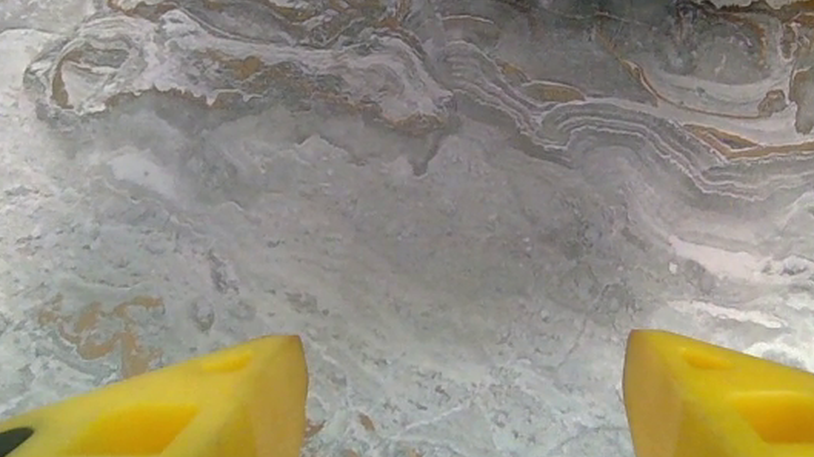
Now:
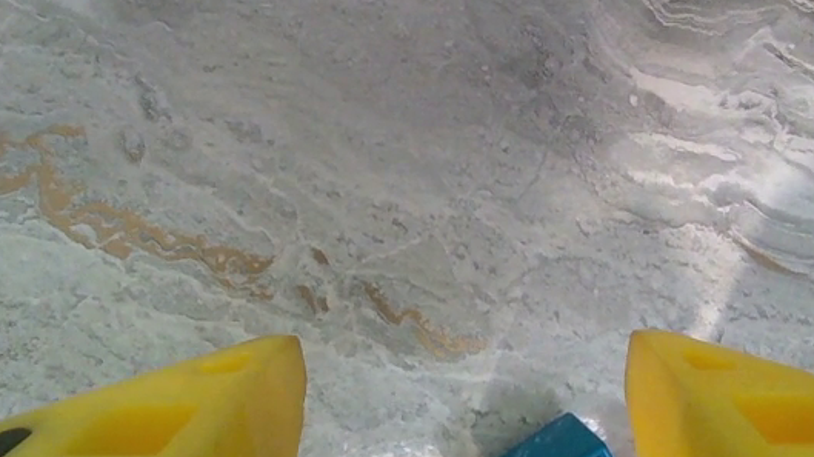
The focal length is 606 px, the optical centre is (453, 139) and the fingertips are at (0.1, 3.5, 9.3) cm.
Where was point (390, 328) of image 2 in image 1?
out of view
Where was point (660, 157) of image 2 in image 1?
[701, 325]
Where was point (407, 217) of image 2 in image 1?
[449, 385]
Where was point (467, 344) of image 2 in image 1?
out of view
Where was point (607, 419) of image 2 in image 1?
out of view
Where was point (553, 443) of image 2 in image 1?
out of view
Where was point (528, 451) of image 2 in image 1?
out of view
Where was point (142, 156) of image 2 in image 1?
[211, 325]
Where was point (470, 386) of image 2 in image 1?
out of view
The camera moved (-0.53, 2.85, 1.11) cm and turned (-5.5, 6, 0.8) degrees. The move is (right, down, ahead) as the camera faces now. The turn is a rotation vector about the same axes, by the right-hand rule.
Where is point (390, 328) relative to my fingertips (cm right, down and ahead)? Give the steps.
Match in image 1: out of view, so can't triangulate
Depth ≈ 14.1 cm
Right of the camera = (x - centre x) × depth / focal length = (390 - 453) × 14.1 / 606 = -1.5 cm
Down from the camera = (y - centre y) × depth / focal length = (328 - 139) × 14.1 / 606 = 4.4 cm
Offset = (right, down, depth) - fingertips = (-1.5, 4.4, 14.1) - (0.1, 3.5, 9.3) = (-1.6, 0.9, 4.8) cm
Is that point where the fingertips would close? no
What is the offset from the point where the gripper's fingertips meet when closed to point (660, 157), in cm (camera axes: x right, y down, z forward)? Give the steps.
Match in image 1: (701, 325)
Lens distortion: small
Corrected for the turn = (701, 325) rotated by (5.5, -6, -0.8) degrees = (627, 255)
Disparity in y = 255 - 157 = 98 px
Pixels from centre = 255 - 139 = 116 px
Depth = (focal length × move down - pixels from centre × move ahead) / disparity = (606 × 2.85 - 116 × 1.11) / 98 = (1727.1 - 128.76) / 98 = 1598.34 / 98 = 16.3 cm
Right of the camera = (x - centre x) × depth / focal length = (660 - 453) × 16.3 / 606 = 5.6 cm
Down from the camera = (y - centre y) × depth / focal length = (157 - 139) × 16.3 / 606 = 0.5 cm
Offset = (right, down, depth) - fingertips = (5.6, 0.5, 16.3) - (0.1, 3.5, 9.3) = (5.5, -3.0, 7.0) cm
Is that point where the fingertips would close? no
